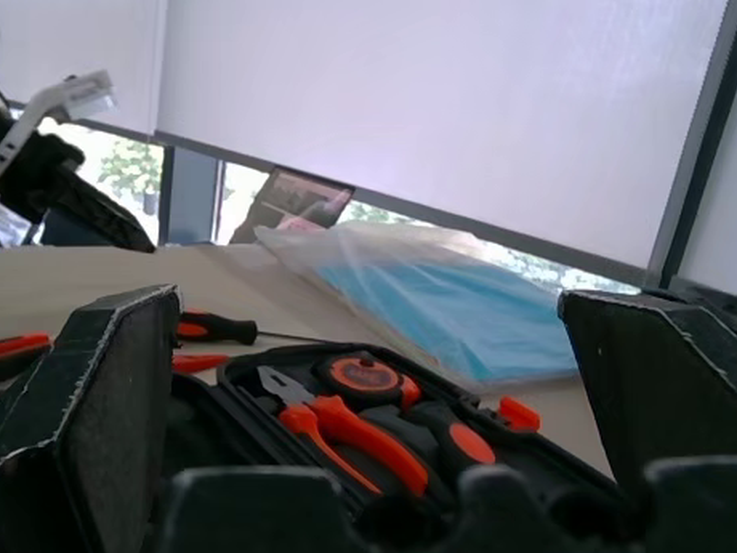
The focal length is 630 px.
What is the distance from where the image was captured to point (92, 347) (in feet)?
0.22

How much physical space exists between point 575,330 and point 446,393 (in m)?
0.33

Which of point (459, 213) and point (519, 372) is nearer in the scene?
point (519, 372)

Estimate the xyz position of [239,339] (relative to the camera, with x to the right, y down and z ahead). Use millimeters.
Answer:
(-102, 49, 499)

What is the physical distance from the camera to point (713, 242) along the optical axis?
89.0cm

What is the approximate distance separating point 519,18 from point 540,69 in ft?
0.31

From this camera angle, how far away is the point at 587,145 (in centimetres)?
98.1

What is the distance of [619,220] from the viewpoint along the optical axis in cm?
95.3

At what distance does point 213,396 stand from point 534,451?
7.31 inches

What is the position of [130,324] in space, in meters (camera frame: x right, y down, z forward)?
(-0.030, 0.006, 0.078)

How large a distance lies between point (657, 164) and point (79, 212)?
0.79 meters

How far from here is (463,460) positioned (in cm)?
33.3

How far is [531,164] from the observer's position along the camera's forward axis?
1032 millimetres

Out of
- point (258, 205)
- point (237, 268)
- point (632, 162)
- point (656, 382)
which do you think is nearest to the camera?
point (656, 382)

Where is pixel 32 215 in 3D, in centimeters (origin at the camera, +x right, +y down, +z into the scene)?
(-22.9, -4.2, 42.1)

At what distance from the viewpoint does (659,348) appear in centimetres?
7.8

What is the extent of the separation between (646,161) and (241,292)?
0.63 meters

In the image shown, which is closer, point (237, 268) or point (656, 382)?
point (656, 382)

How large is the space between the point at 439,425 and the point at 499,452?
0.117 ft

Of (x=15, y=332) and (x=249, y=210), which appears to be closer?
(x=15, y=332)

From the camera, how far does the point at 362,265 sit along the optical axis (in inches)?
28.40

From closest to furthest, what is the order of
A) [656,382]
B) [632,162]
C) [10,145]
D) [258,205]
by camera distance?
[656,382]
[10,145]
[632,162]
[258,205]

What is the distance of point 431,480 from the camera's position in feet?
1.03
